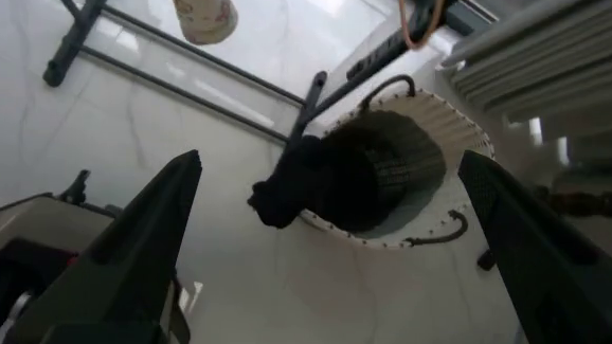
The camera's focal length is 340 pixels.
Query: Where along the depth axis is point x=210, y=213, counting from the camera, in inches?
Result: It's roughly 43.8 in from the lens.
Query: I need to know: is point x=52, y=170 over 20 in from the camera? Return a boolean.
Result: true
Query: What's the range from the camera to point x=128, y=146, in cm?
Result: About 106.1 cm.
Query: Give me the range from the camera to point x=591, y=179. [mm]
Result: Approximately 1449 mm.
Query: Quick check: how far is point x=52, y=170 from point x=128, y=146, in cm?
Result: It comes to 22.1 cm.
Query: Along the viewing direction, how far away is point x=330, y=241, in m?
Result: Estimated at 1.220 m.
